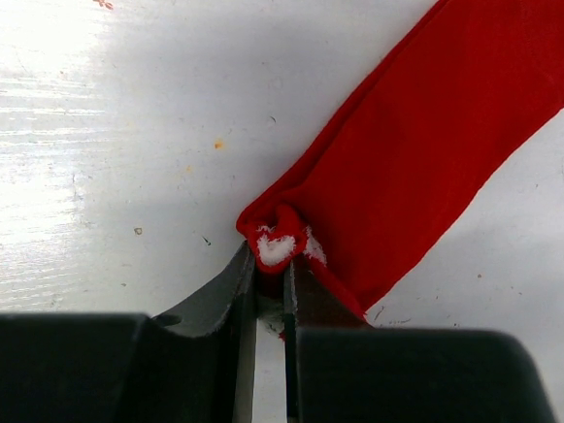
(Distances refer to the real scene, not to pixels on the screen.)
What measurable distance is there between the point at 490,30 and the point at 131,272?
0.567 ft

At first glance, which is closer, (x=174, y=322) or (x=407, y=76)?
(x=174, y=322)

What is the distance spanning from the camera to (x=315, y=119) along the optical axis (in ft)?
0.48

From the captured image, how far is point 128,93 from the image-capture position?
12.5 centimetres

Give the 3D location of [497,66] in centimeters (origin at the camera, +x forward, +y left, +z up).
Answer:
(15.7, -9.2, 6.2)

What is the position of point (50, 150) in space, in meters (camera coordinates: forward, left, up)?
(0.124, 0.075, 0.020)

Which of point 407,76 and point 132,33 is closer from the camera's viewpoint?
point 132,33

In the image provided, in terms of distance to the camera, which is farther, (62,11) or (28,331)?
(62,11)

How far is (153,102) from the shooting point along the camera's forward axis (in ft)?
0.42

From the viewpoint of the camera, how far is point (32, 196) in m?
0.13

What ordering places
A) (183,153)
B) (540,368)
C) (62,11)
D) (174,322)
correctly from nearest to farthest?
(540,368), (174,322), (62,11), (183,153)

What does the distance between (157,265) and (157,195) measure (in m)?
0.03

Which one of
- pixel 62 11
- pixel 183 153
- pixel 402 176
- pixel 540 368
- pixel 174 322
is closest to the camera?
pixel 540 368

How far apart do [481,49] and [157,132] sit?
13.3 cm

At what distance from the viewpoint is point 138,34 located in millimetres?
119

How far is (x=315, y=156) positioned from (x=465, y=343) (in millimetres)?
122

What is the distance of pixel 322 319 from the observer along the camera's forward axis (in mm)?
78

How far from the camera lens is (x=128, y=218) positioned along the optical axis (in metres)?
0.14

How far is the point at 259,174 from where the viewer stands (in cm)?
14.8

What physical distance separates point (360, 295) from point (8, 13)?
0.545ft

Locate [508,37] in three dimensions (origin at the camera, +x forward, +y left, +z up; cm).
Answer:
(15.4, -9.5, 7.3)

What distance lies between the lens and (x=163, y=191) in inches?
5.49

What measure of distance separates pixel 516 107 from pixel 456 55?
4.3 centimetres
